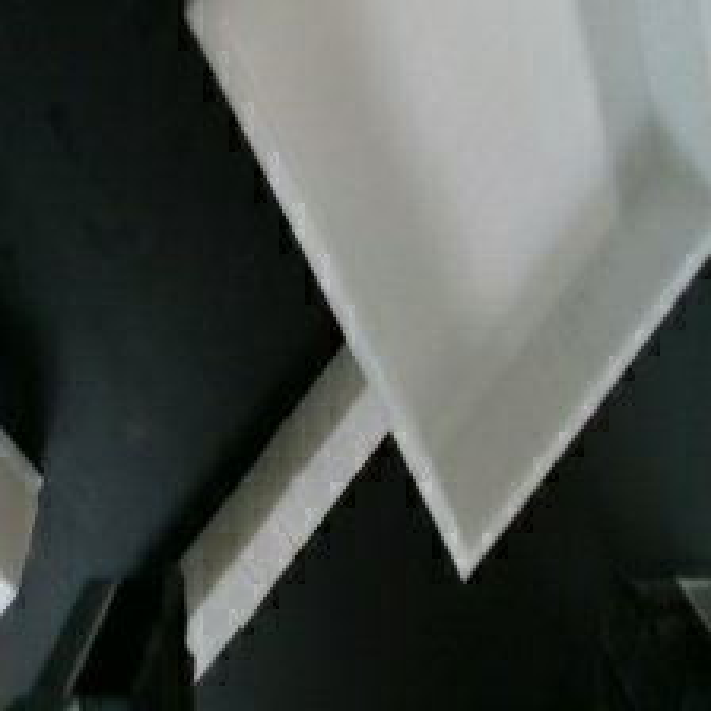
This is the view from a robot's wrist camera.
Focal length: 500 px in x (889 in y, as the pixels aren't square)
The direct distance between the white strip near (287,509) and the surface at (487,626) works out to 17.9cm.
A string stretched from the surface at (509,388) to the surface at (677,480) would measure 28.1cm.
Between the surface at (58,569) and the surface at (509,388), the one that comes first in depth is the surface at (509,388).
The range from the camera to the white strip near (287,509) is 23.9cm.
